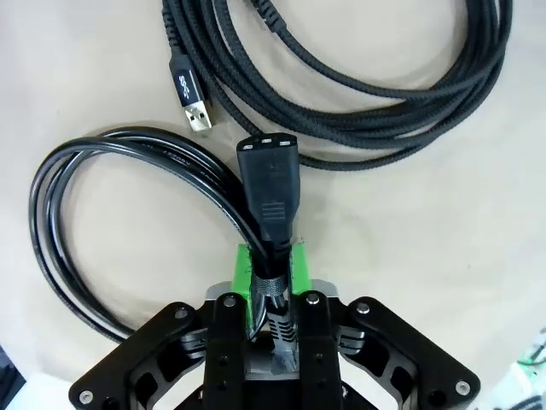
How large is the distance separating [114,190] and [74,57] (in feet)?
0.241

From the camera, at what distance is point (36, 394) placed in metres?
0.244

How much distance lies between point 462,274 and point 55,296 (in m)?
0.292

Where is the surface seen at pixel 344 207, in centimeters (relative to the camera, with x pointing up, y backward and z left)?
(0.1, -15.1, -3.6)

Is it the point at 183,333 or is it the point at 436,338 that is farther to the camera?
the point at 436,338

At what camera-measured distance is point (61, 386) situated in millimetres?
244

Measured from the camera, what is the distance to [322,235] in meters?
0.159

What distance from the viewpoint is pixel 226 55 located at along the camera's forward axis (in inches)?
4.47

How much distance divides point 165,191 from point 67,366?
9.62 inches

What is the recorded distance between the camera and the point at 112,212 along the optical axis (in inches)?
6.13

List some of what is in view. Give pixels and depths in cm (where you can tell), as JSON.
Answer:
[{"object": "power cable", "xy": [268, 184]}, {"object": "braided coil", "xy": [420, 93], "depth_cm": 11.5}]

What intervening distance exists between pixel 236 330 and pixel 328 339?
3.0cm

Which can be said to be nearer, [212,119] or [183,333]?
[183,333]

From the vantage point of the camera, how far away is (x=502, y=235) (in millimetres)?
158

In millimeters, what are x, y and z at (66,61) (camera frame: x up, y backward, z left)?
(75, -118, 104)

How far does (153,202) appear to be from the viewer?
152 mm

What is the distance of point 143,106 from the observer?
0.130 meters

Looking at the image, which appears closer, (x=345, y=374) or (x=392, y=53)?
(x=392, y=53)
